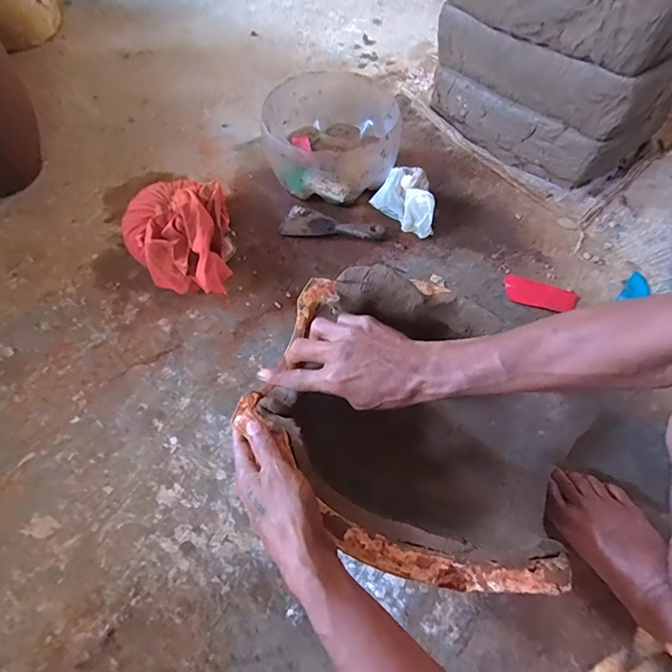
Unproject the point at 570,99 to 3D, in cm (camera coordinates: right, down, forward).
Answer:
(36.8, -37.2, 68.1)

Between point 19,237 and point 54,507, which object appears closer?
point 54,507

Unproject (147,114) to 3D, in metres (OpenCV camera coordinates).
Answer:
(-0.402, -0.472, 0.926)

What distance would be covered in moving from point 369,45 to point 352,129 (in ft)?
1.287

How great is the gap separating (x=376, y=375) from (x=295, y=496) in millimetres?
132

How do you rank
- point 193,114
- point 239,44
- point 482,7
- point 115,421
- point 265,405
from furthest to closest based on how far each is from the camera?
point 239,44 > point 193,114 > point 482,7 > point 115,421 > point 265,405

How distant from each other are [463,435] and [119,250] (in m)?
0.627

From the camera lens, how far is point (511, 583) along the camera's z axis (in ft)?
1.208

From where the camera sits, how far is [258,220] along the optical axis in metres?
0.779

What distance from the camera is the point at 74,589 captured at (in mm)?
487

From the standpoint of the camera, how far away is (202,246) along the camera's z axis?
589mm

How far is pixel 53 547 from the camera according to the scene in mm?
509

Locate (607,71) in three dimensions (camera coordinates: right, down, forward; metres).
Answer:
(0.389, -0.378, 0.621)

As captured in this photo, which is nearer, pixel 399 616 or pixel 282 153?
pixel 399 616

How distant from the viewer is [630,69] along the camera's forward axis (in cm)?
60.1

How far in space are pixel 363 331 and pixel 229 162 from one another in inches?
23.55

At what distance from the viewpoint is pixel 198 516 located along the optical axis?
0.528 metres

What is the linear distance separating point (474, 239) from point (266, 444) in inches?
21.14

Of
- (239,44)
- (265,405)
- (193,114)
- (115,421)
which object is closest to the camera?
(265,405)

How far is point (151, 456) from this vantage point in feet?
1.850

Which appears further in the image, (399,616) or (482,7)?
(482,7)

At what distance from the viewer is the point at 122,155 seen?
0.864 m

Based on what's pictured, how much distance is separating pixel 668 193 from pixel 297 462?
0.854m
